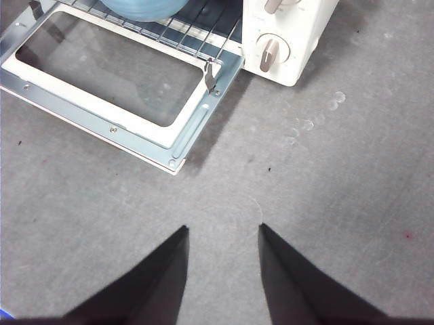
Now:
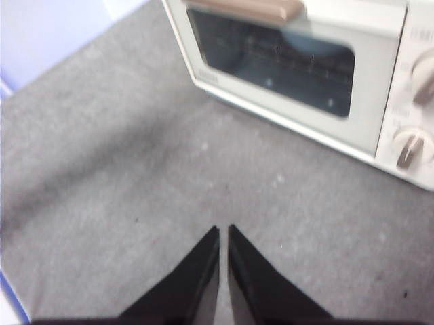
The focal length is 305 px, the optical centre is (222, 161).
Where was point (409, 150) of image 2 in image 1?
[268, 52]
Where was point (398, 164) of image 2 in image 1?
[261, 66]
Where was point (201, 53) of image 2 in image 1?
out of view
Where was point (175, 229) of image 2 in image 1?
[67, 148]
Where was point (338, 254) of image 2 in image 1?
[219, 149]
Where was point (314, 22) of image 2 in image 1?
out of view
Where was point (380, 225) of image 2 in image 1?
[251, 121]
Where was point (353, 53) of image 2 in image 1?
out of view
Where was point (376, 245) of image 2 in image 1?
[248, 137]
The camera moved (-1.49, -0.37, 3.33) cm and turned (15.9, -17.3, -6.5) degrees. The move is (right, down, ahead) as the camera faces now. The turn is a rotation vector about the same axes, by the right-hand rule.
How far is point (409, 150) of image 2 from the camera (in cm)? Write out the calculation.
Same point in image 1: (268, 52)
Lens distortion: small
With the camera's turn undone = (268, 52) rotated by (-15.9, 17.3, 6.5) degrees = (373, 147)
Shift in x = 373 - 409 = -36 px
Pixels from centre = 373 - 222 = 151 px
Depth = (focal length * move right - pixels from centre * move ahead) / shift = (305 * (-1.49) - 151 * 3.33) / (-36) = (-454.45 - 502.83) / (-36) = -957.28 / (-36) = 26.6 cm
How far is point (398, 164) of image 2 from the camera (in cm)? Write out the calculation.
Same point in image 1: (261, 66)
Lens distortion: small
With the camera's turn undone = (261, 66) rotated by (-15.9, 17.3, 6.5) degrees = (364, 160)
Shift in x = 364 - 398 = -34 px
Pixels from centre = 364 - 222 = 142 px
Depth = (focal length * move right - pixels from centre * move ahead) / shift = (305 * (-1.49) - 142 * 3.33) / (-34) = (-454.45 - 472.86) / (-34) = -927.31 / (-34) = 27.3 cm
